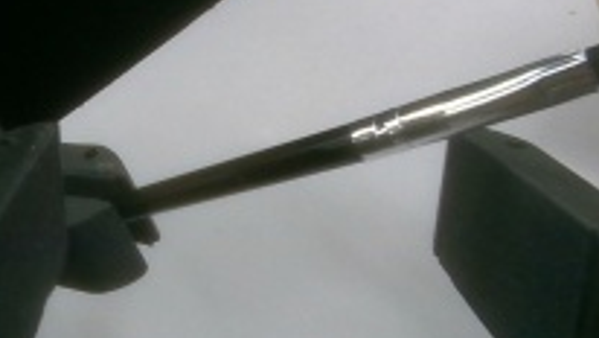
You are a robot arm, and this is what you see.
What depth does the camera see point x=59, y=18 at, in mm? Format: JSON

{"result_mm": 946}

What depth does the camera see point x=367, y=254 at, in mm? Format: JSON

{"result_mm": 275}

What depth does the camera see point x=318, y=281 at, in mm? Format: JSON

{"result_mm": 275}

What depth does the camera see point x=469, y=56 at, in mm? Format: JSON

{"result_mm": 336}

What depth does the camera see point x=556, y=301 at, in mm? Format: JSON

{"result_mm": 82}

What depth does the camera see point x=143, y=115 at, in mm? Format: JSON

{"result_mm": 413}

